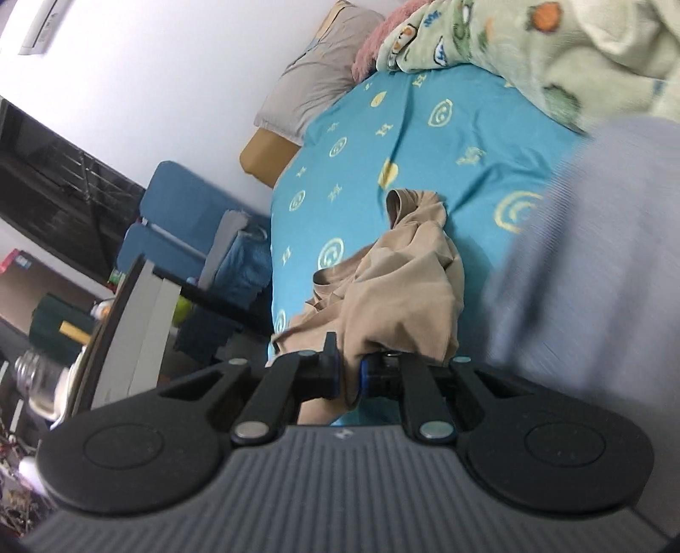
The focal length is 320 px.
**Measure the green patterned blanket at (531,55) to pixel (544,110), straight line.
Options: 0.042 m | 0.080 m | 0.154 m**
0.080 m

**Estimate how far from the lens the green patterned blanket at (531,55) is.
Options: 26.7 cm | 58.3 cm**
26.7 cm

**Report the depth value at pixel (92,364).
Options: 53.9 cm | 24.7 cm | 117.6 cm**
53.9 cm

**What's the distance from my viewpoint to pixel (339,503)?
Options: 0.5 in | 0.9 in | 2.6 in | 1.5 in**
1.5 in

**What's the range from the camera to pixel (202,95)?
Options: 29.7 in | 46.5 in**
46.5 in

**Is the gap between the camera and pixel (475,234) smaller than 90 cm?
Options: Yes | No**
Yes

